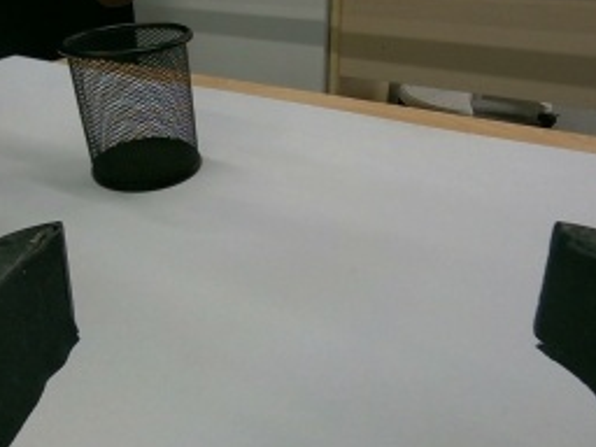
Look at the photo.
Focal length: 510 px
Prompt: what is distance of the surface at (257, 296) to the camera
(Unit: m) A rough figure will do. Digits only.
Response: 0.26

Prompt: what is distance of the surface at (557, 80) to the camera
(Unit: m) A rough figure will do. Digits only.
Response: 1.34

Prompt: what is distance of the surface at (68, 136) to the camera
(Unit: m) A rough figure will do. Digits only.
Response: 0.43

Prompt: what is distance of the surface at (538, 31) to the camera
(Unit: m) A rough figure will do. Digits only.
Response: 1.29

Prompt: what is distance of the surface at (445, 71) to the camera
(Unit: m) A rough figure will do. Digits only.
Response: 1.45

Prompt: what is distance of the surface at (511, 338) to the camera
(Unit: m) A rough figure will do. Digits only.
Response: 0.24

